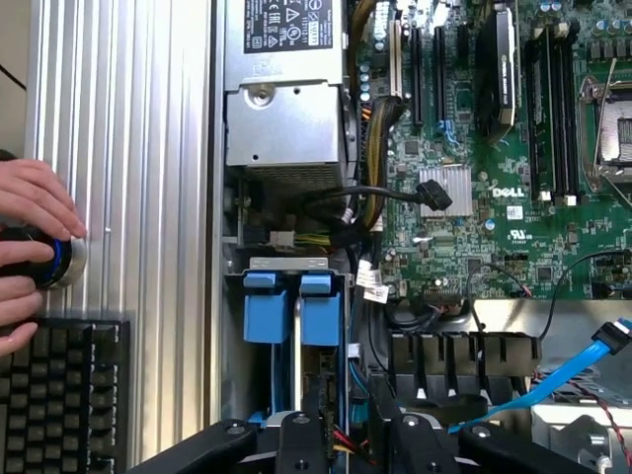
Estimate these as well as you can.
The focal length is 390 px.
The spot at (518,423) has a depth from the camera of 9.9 inches.
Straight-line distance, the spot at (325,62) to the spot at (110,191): 11.8 inches.
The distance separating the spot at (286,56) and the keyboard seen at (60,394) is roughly 14.2 inches.
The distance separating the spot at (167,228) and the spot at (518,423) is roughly 13.6 inches.
